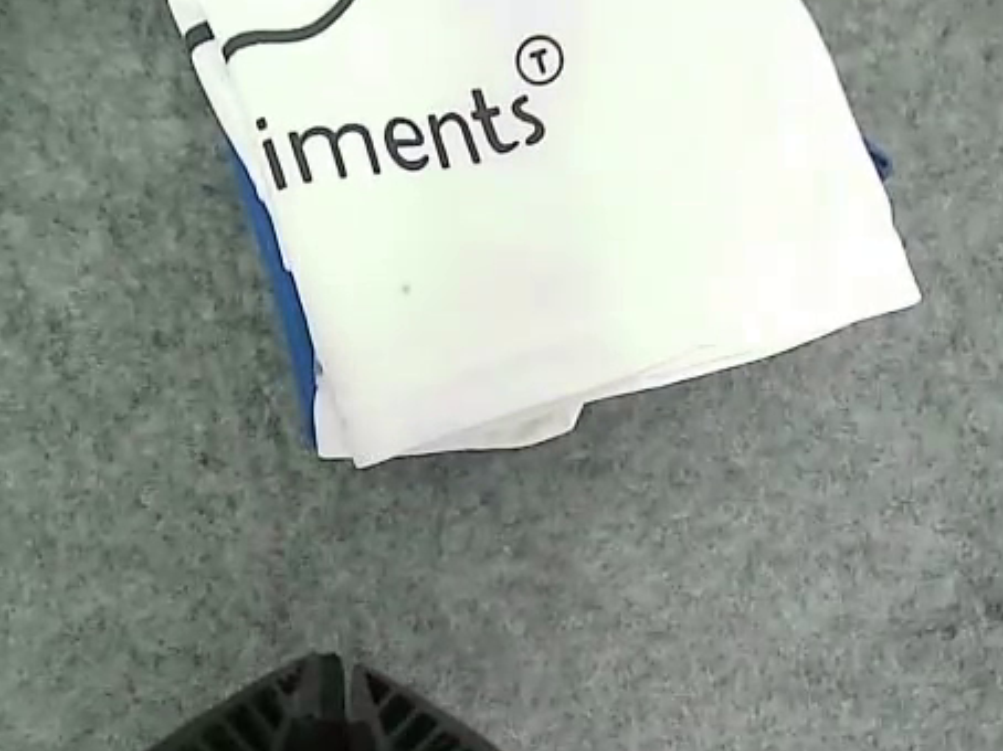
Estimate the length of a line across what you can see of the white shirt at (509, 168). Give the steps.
Actual size ≈ 14.7 cm
Edge pixels: (259, 248), (834, 66)
Apparent size = √((834 - 259)² + (248 - 66)²) = 603 px
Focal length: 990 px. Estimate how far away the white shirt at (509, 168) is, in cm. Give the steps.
Depth = focal length · actual size / apparent size = 990 · 14.7 / 603 = 24.1 cm
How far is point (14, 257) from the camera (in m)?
0.251
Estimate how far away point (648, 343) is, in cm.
24.0
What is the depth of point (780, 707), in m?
0.289
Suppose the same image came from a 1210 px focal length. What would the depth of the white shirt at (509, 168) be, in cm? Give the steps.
Depth = focal length · actual size / apparent size = 1210 · 14.7 / 603 = 29.5 cm
